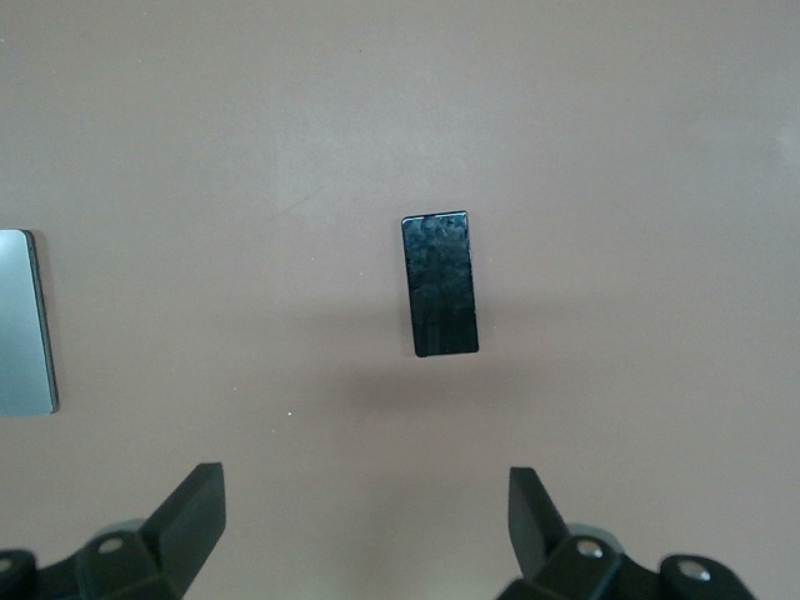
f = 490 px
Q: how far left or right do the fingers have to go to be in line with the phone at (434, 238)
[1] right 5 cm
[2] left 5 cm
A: [1] right 5 cm
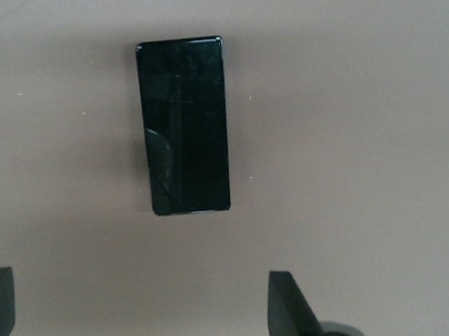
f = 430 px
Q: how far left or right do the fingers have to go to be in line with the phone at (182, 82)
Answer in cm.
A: right 2 cm
